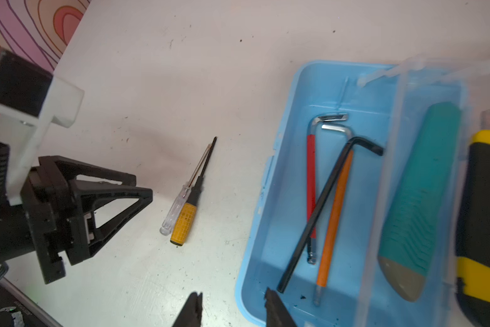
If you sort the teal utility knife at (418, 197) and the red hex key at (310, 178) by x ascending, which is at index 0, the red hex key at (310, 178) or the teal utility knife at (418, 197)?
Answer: The red hex key.
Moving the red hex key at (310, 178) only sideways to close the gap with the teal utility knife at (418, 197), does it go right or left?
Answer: Right.
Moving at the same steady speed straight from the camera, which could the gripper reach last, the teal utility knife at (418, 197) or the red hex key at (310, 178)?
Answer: The red hex key.
